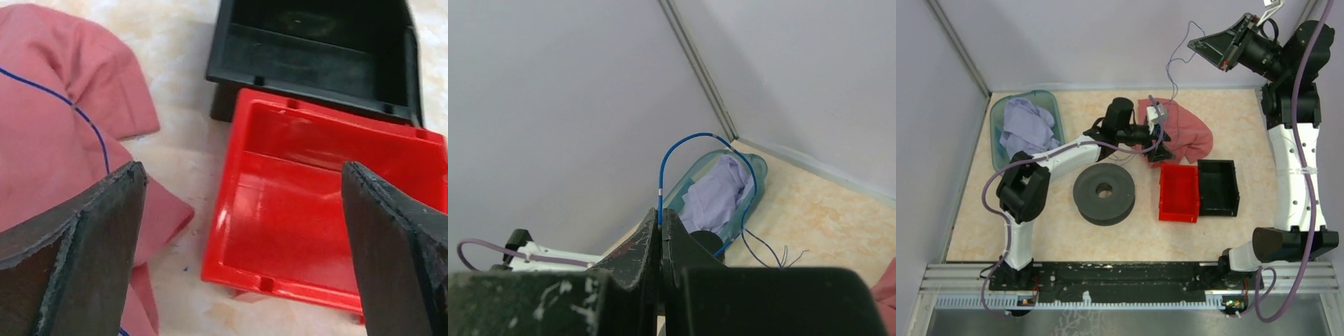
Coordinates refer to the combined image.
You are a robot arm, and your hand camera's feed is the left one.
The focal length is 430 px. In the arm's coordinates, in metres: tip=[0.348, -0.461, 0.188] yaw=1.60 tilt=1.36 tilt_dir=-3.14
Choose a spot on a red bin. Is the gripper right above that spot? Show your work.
Red bin: pixel (330, 128)
Where the gripper would land: (224, 233)
Offset right in the picture ≈ 0.070 m
Offset up in the picture ≈ 0.074 m
Picture right, in the arm's axes = (cos(yaw), sin(yaw)) = (cos(1.60), sin(1.60)) = (-0.029, 1.000)
Picture up, in the arm's axes = (-sin(yaw), cos(yaw)) = (-1.000, -0.029)
Move = offset right * picture right + offset up * picture up = 0.070 * (-0.029, 1.000) + 0.074 * (-1.000, -0.029) = (-0.076, 0.068) m
Goal = tip + move = (0.348, -0.461) + (-0.076, 0.068) = (0.272, -0.393) m
Length of the move = sqrt((-0.076)^2 + 0.068^2) = 0.102 m
Lined up (within 0.02 m)? 0.102 >= 0.02, so no
